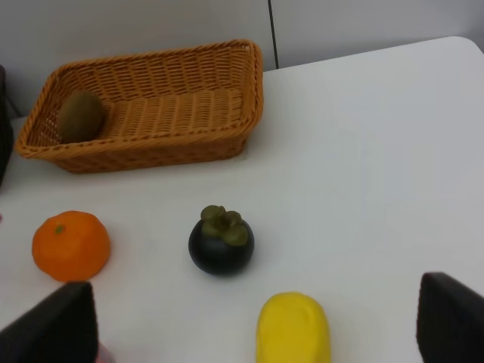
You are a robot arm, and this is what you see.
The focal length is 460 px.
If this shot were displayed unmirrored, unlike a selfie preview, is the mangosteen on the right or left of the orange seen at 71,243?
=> right
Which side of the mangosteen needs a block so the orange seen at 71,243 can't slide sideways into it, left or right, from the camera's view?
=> left
